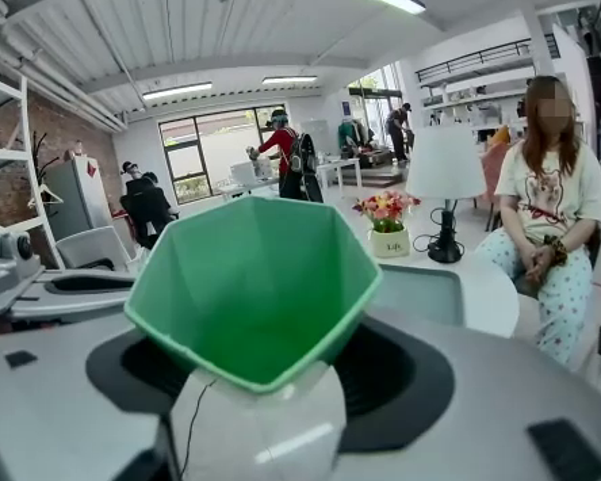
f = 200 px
The tray at (x=424, y=294) has a depth from the camera of 46cm.
The spot at (x=360, y=142) is at a depth of 547cm.
The spot at (x=443, y=252) sits 56cm from the camera.
Seen from the camera, the spot at (x=96, y=251) lies at a depth of 96cm.
The z-distance from the camera to the spot at (x=441, y=287) is 46cm.
The distance between the lens and the spot at (x=209, y=172) is 432cm.
